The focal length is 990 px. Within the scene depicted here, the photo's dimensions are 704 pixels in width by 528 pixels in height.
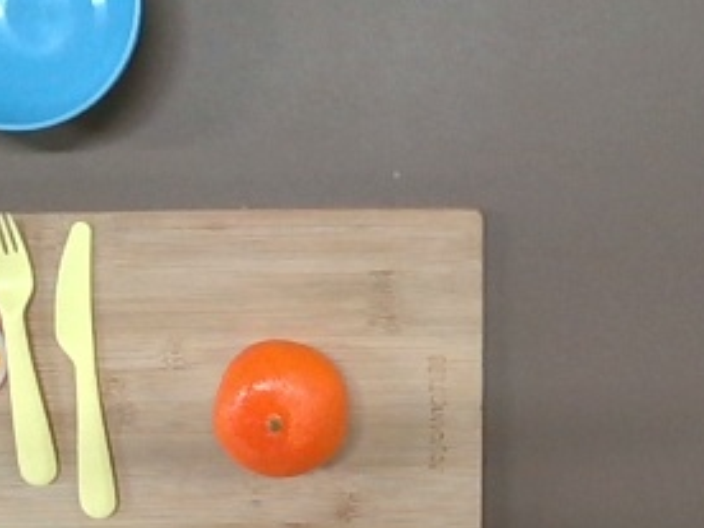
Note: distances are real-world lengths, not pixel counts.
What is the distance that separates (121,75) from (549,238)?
0.253 meters

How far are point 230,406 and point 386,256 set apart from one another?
0.405 ft

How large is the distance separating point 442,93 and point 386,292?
11.7 cm

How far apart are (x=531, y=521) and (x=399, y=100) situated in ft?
0.858

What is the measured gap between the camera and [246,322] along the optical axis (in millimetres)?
572

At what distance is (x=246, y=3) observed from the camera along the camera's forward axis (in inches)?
22.52

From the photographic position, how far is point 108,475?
1.893 ft

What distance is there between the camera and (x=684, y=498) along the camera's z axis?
0.582 m

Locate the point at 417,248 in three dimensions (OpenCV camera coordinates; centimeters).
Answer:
(3.7, -0.8, 56.5)

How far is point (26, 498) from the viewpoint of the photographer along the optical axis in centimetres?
58.2

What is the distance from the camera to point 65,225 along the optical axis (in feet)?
1.870

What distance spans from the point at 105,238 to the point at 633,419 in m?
0.326

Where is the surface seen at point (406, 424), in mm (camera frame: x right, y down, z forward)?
(32, 94, 573)

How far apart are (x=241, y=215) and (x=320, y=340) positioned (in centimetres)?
8.4

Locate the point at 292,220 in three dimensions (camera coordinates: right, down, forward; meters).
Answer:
(-0.034, -0.023, 0.567)

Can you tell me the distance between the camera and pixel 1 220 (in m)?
0.565

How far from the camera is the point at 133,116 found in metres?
0.578

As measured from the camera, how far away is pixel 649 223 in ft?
1.879

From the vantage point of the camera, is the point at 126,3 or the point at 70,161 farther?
the point at 70,161
